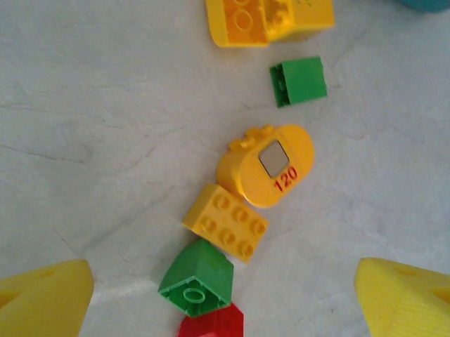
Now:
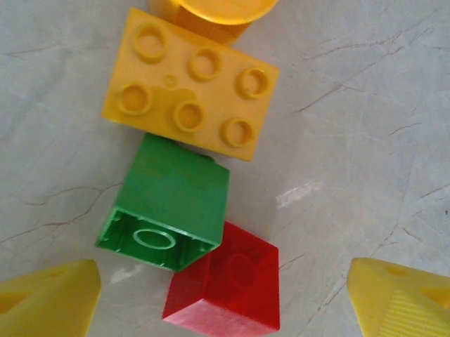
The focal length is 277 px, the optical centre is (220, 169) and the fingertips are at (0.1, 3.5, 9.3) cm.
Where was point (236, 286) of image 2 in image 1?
[226, 330]
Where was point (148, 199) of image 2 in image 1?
[205, 274]
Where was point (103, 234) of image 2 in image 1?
[172, 288]
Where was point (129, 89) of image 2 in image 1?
[209, 221]
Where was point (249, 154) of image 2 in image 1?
[247, 261]
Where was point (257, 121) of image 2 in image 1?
[255, 246]
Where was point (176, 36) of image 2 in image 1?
[232, 200]
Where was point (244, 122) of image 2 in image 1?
[250, 246]
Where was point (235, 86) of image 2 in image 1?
[251, 227]
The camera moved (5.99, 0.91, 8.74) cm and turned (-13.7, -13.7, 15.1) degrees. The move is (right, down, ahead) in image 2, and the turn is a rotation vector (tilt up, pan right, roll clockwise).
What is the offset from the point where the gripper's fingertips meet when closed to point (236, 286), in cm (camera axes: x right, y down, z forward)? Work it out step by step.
Same point in image 1: (226, 330)
Lens distortion: small
Without the rotation = (226, 330) rotated by (13.7, 13.7, -15.1) degrees = (321, 242)
Shift in x = 321 - 236 = 85 px
Pixels from centre = 321 - 220 = 101 px
Depth = (focal length * move right - pixels from centre * move ahead) / shift = (277 * 5.99 - 101 * 8.74) / 85 = (1659.23 - 882.74) / 85 = 776.49 / 85 = 9.1 cm
Right of the camera = (x - centre x) * depth / focal length = (236 - 220) * 9.1 / 277 = 0.5 cm
Down from the camera = (y - centre y) * depth / focal length = (286 - 169) * 9.1 / 277 = 3.8 cm
Offset = (right, down, depth) - fingertips = (0.5, 3.8, 9.1) - (0.1, 3.5, 9.3) = (0.4, 0.3, -0.2) cm
Between the fingers? yes
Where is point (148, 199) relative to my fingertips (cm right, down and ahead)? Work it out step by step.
Same point in image 1: (205, 274)
Lens distortion: small
Without the rotation = (205, 274) rotated by (13.7, 13.7, -15.1) degrees = (289, 197)
Shift in x = 289 - 148 = 141 px
Pixels from centre = 289 - 220 = 69 px
Depth = (focal length * move right - pixels from centre * move ahead) / shift = (277 * 5.99 - 69 * 8.74) / 141 = (1659.23 - 603.06) / 141 = 1056.17 / 141 = 7.5 cm
Right of the camera = (x - centre x) * depth / focal length = (148 - 220) * 7.5 / 277 = -1.9 cm
Down from the camera = (y - centre y) * depth / focal length = (199 - 169) * 7.5 / 277 = 0.8 cm
Offset = (right, down, depth) - fingertips = (-1.9, 0.8, 7.5) - (0.1, 3.5, 9.3) = (-2.0, -2.7, -1.8) cm
Between the fingers? no
